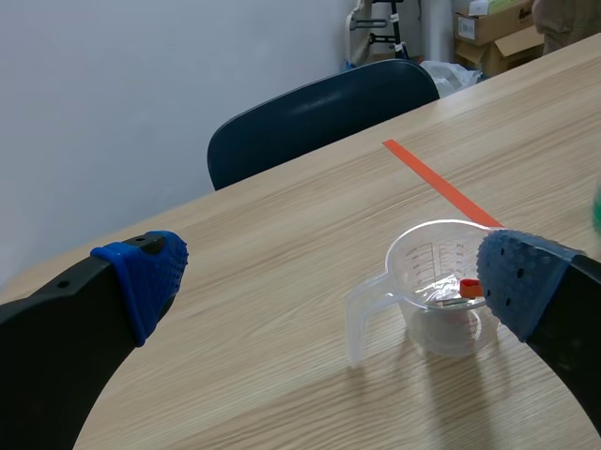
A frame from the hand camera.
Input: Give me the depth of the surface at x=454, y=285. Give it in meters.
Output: 0.345
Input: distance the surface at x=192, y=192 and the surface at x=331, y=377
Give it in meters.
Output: 0.760
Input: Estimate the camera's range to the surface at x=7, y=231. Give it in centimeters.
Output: 57.9
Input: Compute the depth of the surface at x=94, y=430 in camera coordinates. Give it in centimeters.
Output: 34.9
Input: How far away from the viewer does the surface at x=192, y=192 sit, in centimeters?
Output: 97.6
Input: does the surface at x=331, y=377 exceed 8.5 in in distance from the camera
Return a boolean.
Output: true
